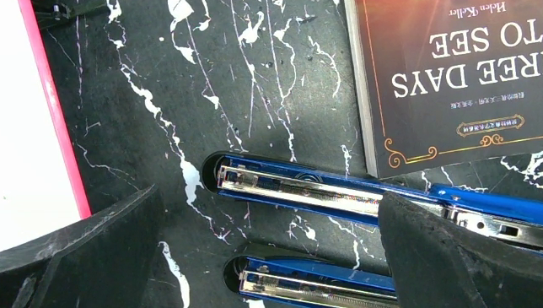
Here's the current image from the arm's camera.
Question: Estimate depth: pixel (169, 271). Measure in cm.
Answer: The depth is 24.3 cm.

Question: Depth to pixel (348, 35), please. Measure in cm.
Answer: That's 22.1 cm.

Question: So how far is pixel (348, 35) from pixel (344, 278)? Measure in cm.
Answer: Around 14.4 cm.

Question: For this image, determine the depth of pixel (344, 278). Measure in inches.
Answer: The depth is 8.3 in.

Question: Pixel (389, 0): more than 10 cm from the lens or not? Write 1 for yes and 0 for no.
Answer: 1

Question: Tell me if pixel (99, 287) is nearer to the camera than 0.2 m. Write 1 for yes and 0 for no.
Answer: 1

